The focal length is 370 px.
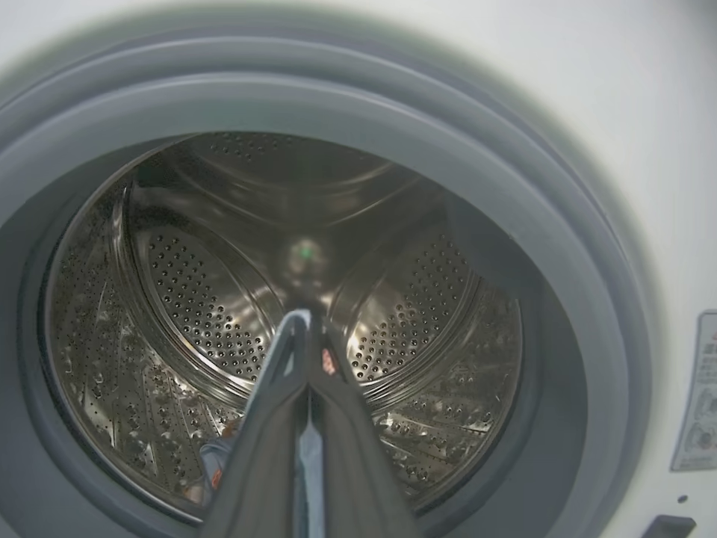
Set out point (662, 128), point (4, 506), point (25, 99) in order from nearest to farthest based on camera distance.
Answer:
point (25, 99) < point (662, 128) < point (4, 506)

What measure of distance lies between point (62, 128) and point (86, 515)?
0.245 meters

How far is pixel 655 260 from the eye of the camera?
140mm

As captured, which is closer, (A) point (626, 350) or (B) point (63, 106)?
(B) point (63, 106)

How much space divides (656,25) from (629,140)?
33 mm

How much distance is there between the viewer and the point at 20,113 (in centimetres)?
9.7

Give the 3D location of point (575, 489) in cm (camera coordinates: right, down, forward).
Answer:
(9.6, 9.8, 17.1)

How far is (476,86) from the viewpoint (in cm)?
11.0

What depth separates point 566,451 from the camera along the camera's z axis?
17.5 cm

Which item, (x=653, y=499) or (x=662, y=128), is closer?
(x=662, y=128)

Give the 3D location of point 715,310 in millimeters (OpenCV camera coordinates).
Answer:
(138, 16, 152)

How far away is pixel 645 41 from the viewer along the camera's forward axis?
111 mm

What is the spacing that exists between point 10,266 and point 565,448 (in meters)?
0.268

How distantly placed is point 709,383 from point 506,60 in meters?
0.162

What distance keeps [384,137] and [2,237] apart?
0.149 meters

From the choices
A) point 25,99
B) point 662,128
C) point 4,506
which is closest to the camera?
point 25,99

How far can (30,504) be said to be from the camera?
0.585ft

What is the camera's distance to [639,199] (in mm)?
131

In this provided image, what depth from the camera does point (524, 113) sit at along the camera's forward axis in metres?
0.115

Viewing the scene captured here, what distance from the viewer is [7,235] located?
0.126 m

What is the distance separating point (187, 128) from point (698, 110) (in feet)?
0.526

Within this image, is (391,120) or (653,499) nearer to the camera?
(391,120)

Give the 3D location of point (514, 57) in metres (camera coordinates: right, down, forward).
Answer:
(0.045, -0.062, 0.109)
